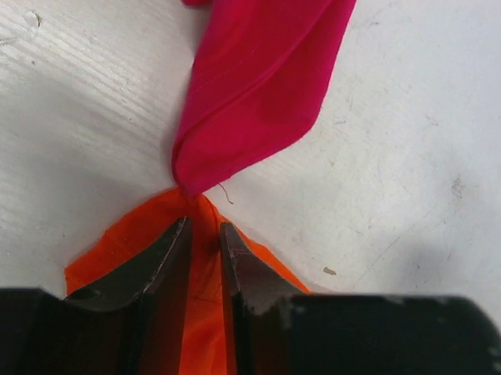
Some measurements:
How far are the gripper fingertips from the orange cloth at (203,363)? -> 7.3 cm
